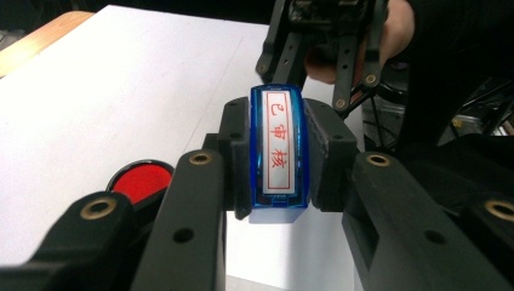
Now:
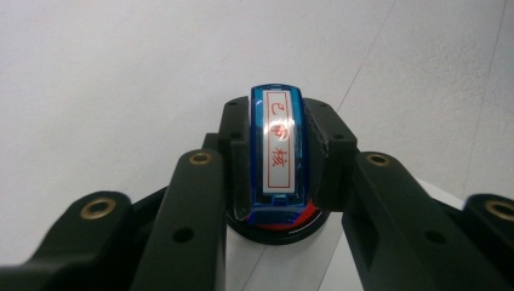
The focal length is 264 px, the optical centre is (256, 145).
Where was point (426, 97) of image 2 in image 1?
hidden
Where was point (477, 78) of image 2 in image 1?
hidden
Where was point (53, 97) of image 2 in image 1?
[0, 188]
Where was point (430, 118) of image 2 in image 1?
hidden
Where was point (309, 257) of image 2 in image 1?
hidden
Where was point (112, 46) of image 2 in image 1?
[38, 149]
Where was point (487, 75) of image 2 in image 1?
hidden
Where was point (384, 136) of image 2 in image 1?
hidden
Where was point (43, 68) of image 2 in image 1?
out of view
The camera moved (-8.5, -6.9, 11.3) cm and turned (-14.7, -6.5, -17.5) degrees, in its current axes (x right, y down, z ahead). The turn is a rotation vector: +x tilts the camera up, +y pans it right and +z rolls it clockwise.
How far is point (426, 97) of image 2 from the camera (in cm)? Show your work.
Match in image 1: hidden, so can't triangulate
Depth by eye ≈ 19.2 cm
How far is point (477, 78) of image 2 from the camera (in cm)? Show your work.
Match in image 1: hidden, so can't triangulate
Depth by eye ≈ 20.6 cm
